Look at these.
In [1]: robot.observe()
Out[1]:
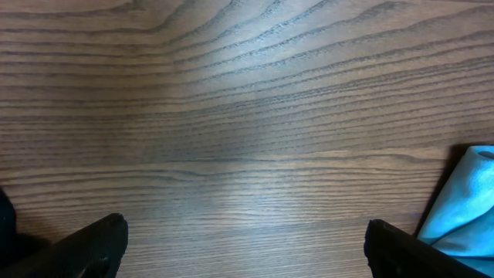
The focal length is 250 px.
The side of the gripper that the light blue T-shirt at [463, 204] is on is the right.
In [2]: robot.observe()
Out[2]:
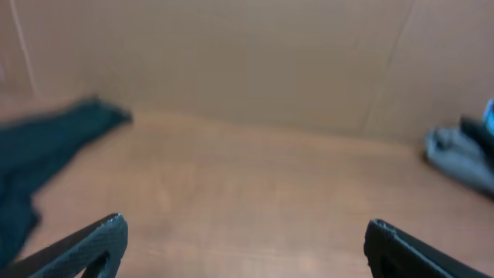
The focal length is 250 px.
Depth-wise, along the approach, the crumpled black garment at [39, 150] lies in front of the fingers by 24.4 cm.
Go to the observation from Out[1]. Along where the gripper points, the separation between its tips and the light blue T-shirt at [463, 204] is 11.6 cm.
